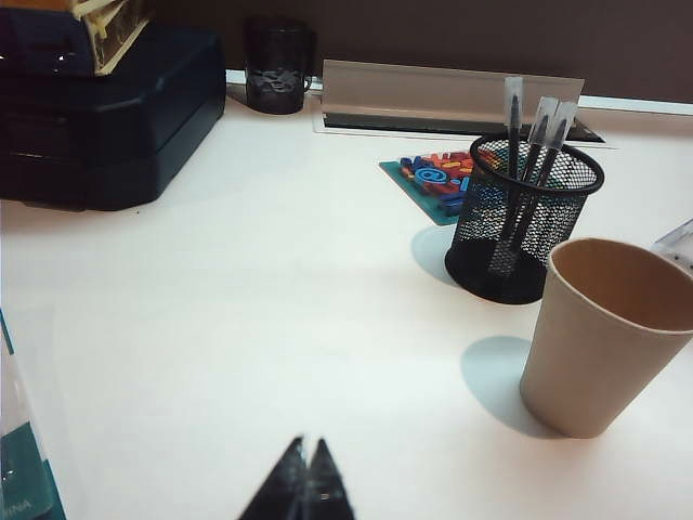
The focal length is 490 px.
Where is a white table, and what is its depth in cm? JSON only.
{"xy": [272, 326], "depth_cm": 32.2}
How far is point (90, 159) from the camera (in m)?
0.380
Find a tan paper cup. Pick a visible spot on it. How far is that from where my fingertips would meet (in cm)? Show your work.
Where the fingertips would meet: pixel (307, 458), depth ≈ 9.5 cm
Tan paper cup: pixel (611, 333), depth ≈ 22.3 cm
Ahead = object depth - fingertip depth = 22.3 - 9.5 = 12.8 cm
Right of the fingertips ≈ 12.5 cm
Down from the fingertips ≈ -0.6 cm
Total distance = sqrt(ahead^2 + right^2 + down^2) = sqrt(12.8^2 + 12.5^2 + (-0.6)^2) = 17.9 cm
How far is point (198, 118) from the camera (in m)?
0.504
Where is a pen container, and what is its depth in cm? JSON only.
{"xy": [523, 223], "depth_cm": 32.8}
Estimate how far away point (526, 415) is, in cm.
28.6
